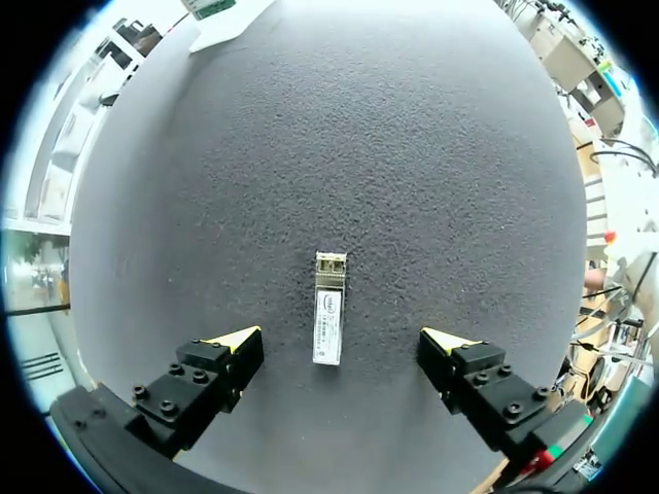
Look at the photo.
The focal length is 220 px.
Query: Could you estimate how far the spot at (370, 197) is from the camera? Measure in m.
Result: 0.107 meters
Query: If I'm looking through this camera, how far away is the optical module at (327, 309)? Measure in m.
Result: 0.097 meters
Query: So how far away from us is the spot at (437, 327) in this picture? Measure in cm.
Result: 10.1 centimeters
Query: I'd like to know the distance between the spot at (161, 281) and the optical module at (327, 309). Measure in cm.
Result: 12.0 centimeters
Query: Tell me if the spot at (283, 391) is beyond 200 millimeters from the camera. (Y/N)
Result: N
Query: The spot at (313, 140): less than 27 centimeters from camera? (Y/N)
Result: Y
